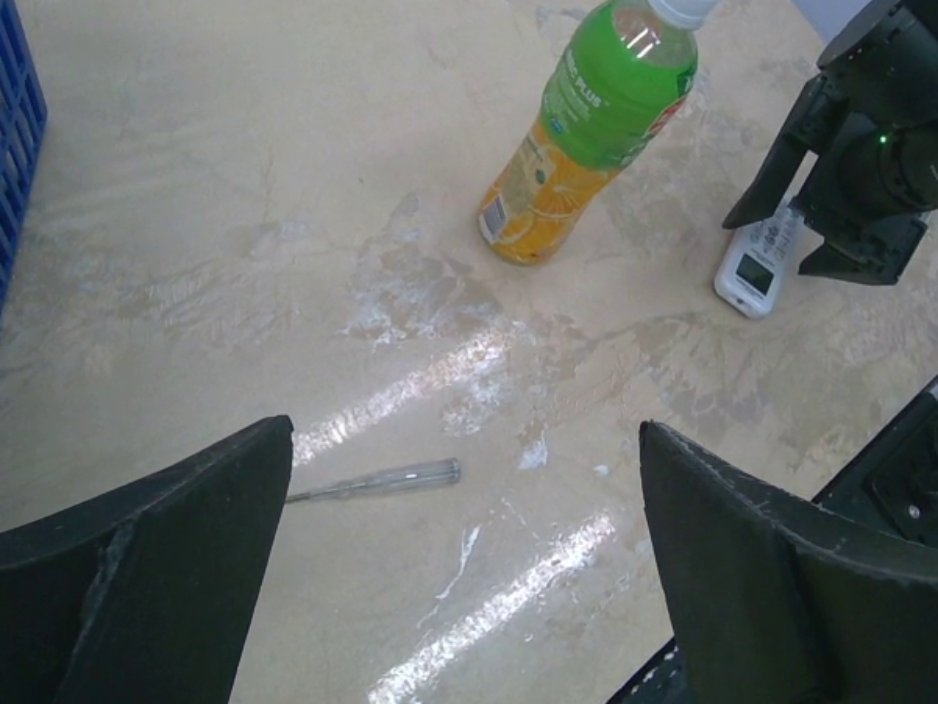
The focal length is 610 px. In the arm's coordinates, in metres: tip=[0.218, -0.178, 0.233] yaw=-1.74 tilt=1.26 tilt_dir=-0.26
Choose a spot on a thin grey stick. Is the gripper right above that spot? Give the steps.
Thin grey stick: at (376, 481)
Spot straight below the gripper: (368, 526)
Gap right in the picture ≈ 0.003 m
Gap up in the picture ≈ 0.025 m
Picture right, in the arm's axes = (cos(yaw), sin(yaw)) = (cos(-1.74), sin(-1.74)) = (-0.168, -0.986)
Picture up, in the arm's axes = (-sin(yaw), cos(yaw)) = (0.986, -0.168)
Move = gap right × picture right + gap up × picture up = 0.003 × (-0.168, -0.986) + 0.025 × (0.986, -0.168) = (0.024, -0.007) m
Goal = tip + move = (0.218, -0.178) + (0.024, -0.007) = (0.242, -0.185) m
Length of the move = √(0.024² + (-0.007)²) = 0.025 m
Lined up (within 0.02 m)? 0.025 ≥ 0.02, so no
